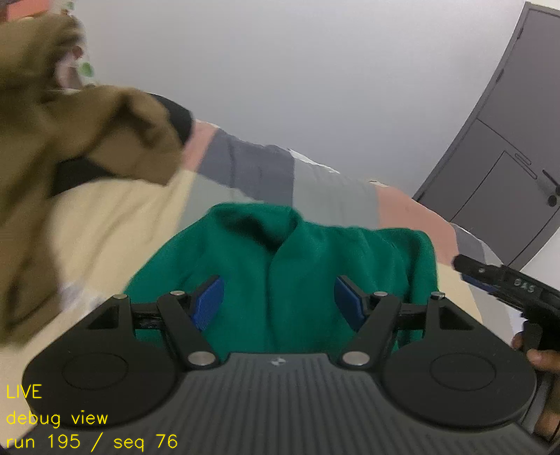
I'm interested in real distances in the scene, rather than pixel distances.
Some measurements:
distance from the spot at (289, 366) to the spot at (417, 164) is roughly 1608 mm
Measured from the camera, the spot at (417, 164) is 1395 mm away.
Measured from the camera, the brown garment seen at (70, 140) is 208 mm away.
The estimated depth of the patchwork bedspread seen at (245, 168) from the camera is 349 mm.
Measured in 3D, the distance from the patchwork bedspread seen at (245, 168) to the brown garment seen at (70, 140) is 236 mm.
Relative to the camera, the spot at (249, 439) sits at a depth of 37 mm.
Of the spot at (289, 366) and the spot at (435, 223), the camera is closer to the spot at (289, 366).
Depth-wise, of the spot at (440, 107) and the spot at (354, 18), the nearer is the spot at (354, 18).
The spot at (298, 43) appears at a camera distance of 985 mm.
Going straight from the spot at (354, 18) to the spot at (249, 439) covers 1346 mm.
